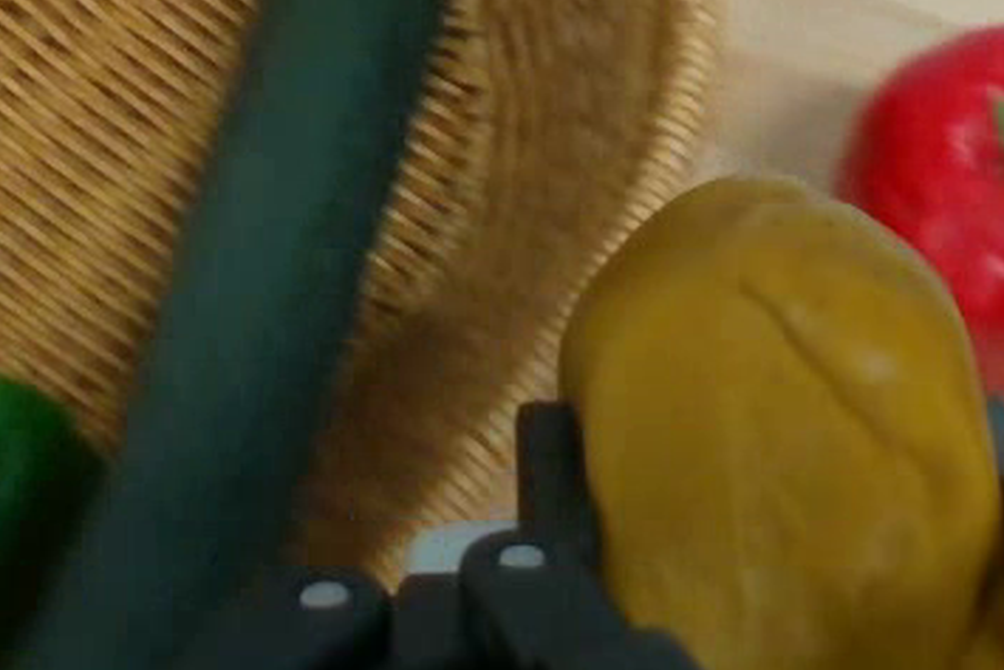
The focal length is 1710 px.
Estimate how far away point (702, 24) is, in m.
0.312
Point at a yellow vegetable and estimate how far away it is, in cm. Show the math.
Pixel: (767, 377)
Edge pixels: (601, 512), (987, 438)
Span in the image = √((987 - 601)² + (512 - 438)²) = 393 px
Actual span ≈ 3.7 cm
Depth = focal length · actual span / span in the image = 1710 · 3.7 / 393 = 16.1 cm
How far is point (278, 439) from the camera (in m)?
0.298
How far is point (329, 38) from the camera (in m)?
0.332
